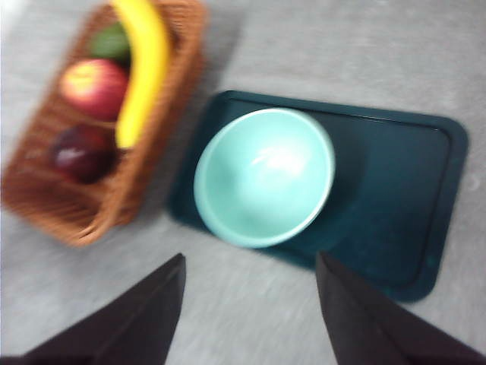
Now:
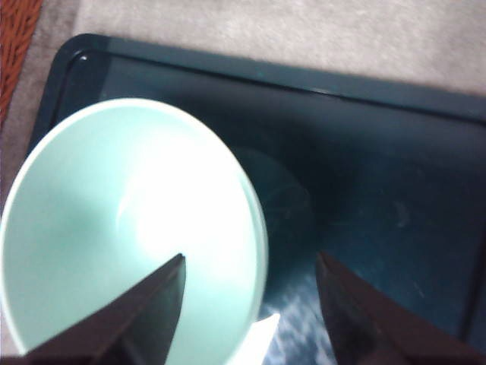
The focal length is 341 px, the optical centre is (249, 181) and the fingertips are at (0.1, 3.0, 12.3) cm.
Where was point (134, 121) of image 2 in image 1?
[267, 120]
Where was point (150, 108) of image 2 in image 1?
[278, 112]
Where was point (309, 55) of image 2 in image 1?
[349, 100]
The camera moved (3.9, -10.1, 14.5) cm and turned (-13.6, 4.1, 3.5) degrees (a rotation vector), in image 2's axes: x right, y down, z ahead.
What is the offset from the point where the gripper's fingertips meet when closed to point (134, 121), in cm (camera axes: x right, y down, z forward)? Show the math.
Match in image 1: (267, 120)
Lens distortion: small
Without the rotation = (267, 120) rotated by (13.6, -4.1, -3.5) degrees = (236, 31)
Shift in x = 236 - 134 = 102 px
Pixels from centre = 236 - 249 = -13 px
Depth = (focal length × move right - pixels from centre × move ahead) / shift = (341 × 3.9 - (-13) × 14.5) / 102 = (1329.9 - (-188.5)) / 102 = 1518.4 / 102 = 14.9 cm
Right of the camera = (x - centre x) × depth / focal length = (134 - 249) × 14.9 / 341 = -5.0 cm
Down from the camera = (y - centre y) × depth / focal length = (121 - 181) × 14.9 / 341 = -2.6 cm
Offset = (right, down, depth) - fingertips = (-5.0, -2.6, 14.9) - (0.1, 3.0, 12.3) = (-5.1, -5.6, 2.6) cm
If I closed now, would that point be between the fingertips? no
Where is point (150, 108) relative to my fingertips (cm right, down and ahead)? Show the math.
Match in image 1: (278, 112)
Lens distortion: small
Without the rotation = (278, 112) rotated by (13.6, -4.1, -3.5) degrees = (248, 21)
Shift in x = 248 - 150 = 98 px
Pixels from centre = 248 - 249 = -1 px
Depth = (focal length × move right - pixels from centre × move ahead) / shift = (341 × 3.9 - (-1) × 14.5) / 98 = (1329.9 - (-14.5)) / 98 = 1344.4 / 98 = 13.7 cm
Right of the camera = (x - centre x) × depth / focal length = (150 - 249) × 13.7 / 341 = -4.0 cm
Down from the camera = (y - centre y) × depth / focal length = (108 - 181) × 13.7 / 341 = -2.9 cm
Offset = (right, down, depth) - fingertips = (-4.0, -2.9, 13.7) - (0.1, 3.0, 12.3) = (-4.1, -5.9, 1.4) cm
If I closed now, would that point be between the fingertips? no
